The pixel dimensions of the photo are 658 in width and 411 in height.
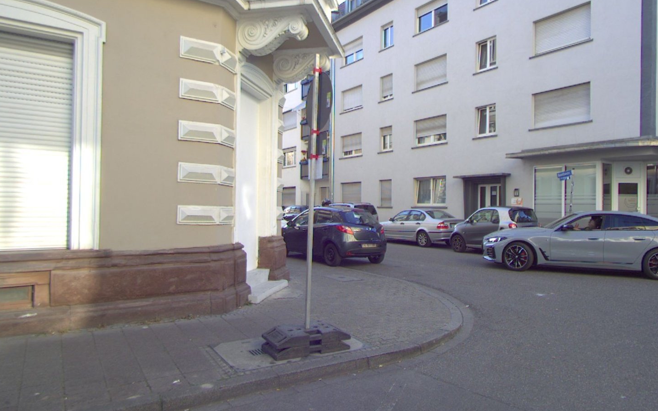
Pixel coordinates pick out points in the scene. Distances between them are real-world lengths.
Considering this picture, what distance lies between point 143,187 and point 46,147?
3.87 feet

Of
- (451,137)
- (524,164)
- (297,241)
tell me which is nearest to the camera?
(297,241)

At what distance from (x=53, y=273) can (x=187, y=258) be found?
150cm

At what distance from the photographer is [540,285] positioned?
854 centimetres

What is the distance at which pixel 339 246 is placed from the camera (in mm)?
11020

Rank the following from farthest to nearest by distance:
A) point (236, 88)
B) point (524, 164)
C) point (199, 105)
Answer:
point (524, 164)
point (236, 88)
point (199, 105)

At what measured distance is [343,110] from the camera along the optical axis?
90.2 feet

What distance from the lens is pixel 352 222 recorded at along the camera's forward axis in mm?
11145

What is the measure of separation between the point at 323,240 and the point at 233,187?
5.12 m

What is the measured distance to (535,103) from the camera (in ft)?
56.1

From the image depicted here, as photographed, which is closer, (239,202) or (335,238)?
(239,202)

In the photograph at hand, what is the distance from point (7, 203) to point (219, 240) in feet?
8.14

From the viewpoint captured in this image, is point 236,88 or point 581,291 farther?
point 581,291

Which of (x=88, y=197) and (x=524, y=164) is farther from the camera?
(x=524, y=164)

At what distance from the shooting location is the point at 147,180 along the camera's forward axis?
5724mm

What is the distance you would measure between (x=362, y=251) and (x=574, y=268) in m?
4.98

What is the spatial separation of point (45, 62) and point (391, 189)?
19.7 metres

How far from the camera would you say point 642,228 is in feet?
32.3

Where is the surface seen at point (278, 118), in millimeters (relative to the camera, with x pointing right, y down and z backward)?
(-980, -1636, -8756)

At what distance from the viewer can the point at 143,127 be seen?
567 centimetres

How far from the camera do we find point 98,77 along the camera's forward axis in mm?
5403

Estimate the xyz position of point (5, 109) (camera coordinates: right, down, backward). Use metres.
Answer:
(-3.71, -1.06, -5.14)

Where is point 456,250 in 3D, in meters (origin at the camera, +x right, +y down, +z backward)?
(4.16, 1.40, -14.58)
